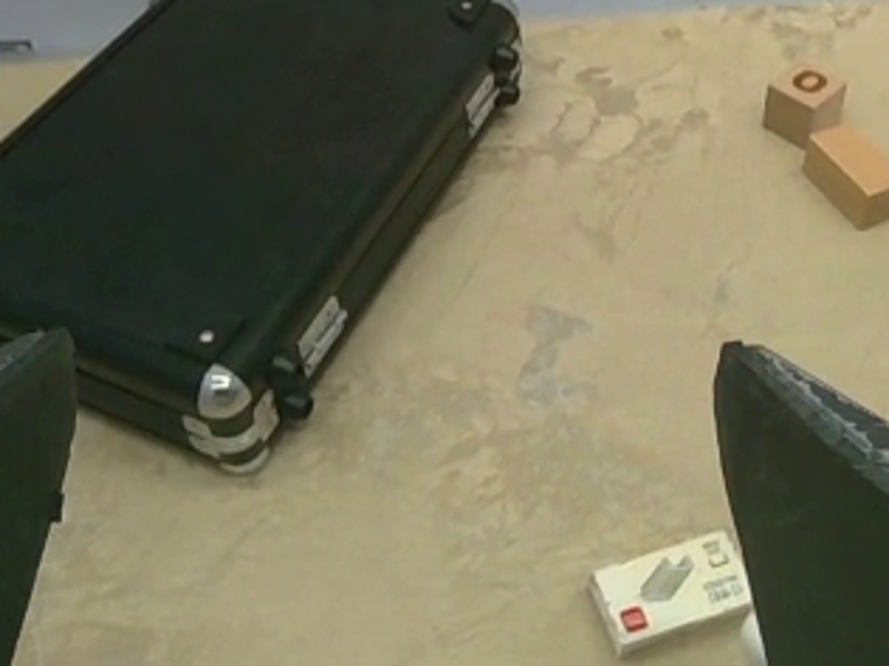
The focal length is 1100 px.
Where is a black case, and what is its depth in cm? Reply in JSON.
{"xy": [201, 213], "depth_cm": 50.5}
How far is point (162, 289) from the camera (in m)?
0.472
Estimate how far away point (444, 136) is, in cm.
55.5
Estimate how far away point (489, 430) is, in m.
0.480
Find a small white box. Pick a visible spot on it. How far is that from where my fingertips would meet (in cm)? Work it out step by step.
Where the fingertips would meet: at (394, 363), depth: about 14.8 cm
Small white box: at (658, 594), depth: about 40.3 cm
Ahead = object depth - fingertip depth = 40.3 - 14.8 = 25.5 cm
Right of the fingertips: about 8.3 cm
Down from the fingertips: about 12.7 cm
Total distance = sqrt(ahead^2 + right^2 + down^2) = sqrt(25.5^2 + 8.3^2 + 12.7^2) = 29.7 cm
